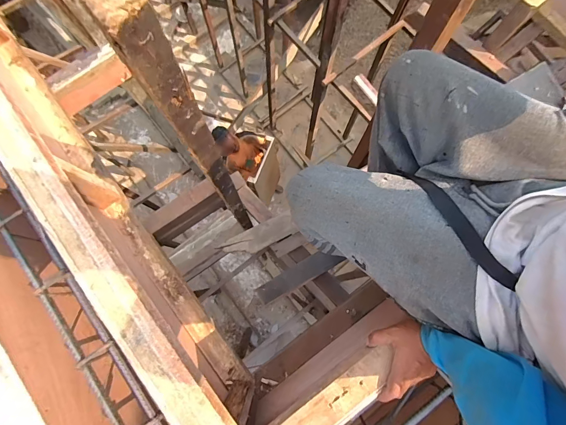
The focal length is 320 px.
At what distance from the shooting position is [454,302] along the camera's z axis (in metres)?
0.44

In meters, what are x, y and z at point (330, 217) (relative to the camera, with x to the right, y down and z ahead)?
(0.074, 0.008, 0.502)

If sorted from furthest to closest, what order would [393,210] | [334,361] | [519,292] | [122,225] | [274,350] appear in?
[274,350] > [122,225] > [334,361] > [393,210] > [519,292]

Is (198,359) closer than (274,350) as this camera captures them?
Yes

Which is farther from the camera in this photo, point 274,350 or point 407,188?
point 274,350

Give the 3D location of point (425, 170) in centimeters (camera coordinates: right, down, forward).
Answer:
(24.4, -7.2, 54.8)

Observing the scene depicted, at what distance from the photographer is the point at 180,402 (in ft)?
1.70

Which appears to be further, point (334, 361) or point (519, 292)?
point (334, 361)

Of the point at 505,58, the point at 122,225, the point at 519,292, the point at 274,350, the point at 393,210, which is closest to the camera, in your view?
the point at 519,292

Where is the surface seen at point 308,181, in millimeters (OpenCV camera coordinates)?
(41, -50, 518)

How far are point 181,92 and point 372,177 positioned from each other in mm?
316

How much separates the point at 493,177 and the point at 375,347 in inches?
12.65

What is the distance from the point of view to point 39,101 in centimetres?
90.3

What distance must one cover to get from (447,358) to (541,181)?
0.900 feet

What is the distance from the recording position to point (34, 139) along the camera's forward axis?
2.004 ft

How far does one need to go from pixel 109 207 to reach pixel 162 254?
19.1 cm

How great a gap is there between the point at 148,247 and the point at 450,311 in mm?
699

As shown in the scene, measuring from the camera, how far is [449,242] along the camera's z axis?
0.46 meters

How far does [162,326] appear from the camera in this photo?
554mm

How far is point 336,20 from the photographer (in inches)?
68.35

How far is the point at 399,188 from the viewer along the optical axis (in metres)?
0.52

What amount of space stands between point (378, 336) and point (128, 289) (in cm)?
42.9

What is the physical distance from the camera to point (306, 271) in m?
0.91
